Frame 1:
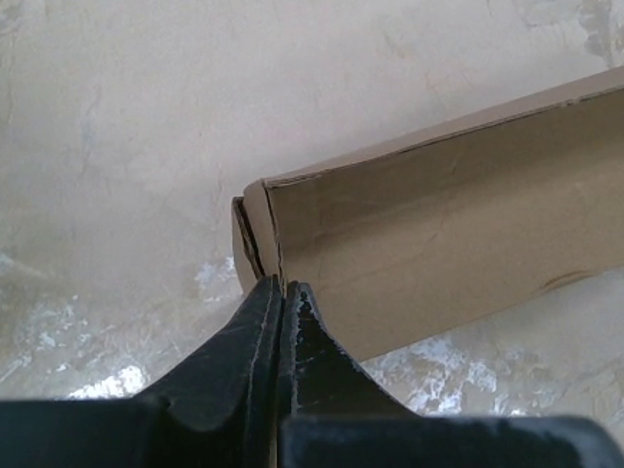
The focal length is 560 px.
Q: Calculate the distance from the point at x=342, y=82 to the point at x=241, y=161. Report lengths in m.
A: Looks like 0.092 meters.
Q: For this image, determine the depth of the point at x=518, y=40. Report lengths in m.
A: Its depth is about 0.410 meters.
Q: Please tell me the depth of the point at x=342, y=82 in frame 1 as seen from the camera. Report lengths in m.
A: It's 0.388 meters away.
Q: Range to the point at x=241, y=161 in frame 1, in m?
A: I'd say 0.368 meters.
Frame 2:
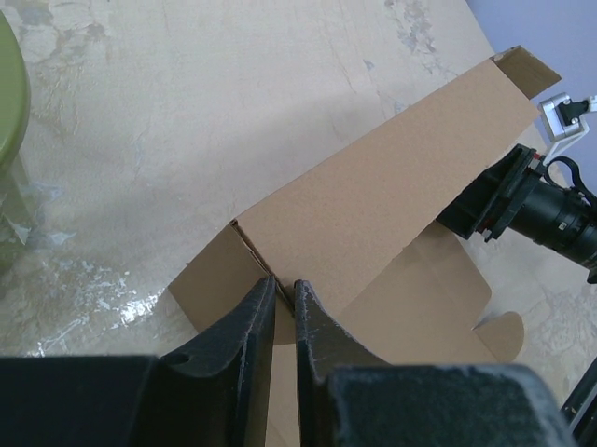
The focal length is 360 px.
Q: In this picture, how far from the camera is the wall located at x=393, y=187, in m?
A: That's 0.190 meters.
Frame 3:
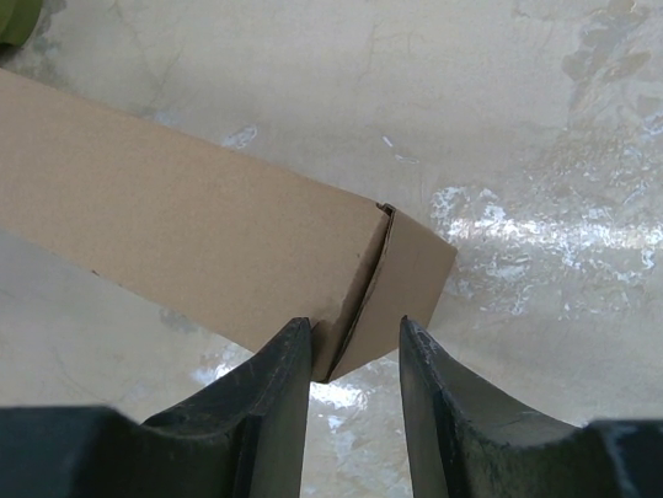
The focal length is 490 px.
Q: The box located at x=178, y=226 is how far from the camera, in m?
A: 0.171 meters.
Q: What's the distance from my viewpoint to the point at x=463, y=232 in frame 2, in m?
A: Depth: 0.365 meters.
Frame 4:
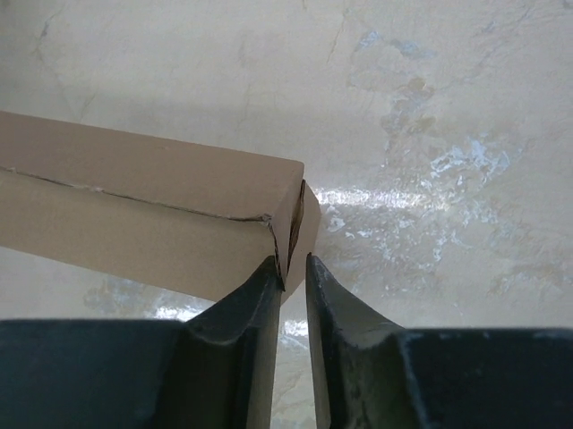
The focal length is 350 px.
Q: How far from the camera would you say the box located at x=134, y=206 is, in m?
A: I'd estimate 0.147 meters.
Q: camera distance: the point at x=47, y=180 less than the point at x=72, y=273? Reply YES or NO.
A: YES
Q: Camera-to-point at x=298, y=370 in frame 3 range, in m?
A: About 0.112 meters from the camera.
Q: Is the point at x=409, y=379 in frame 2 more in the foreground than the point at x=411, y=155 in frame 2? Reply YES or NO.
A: YES
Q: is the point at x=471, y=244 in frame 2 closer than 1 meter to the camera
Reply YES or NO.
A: YES
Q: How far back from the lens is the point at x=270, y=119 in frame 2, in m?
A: Estimated at 0.391 meters.
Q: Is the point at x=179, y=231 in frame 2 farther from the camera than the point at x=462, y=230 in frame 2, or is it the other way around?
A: My answer is the point at x=462, y=230 in frame 2.
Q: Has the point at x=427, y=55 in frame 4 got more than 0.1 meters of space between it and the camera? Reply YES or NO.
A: YES
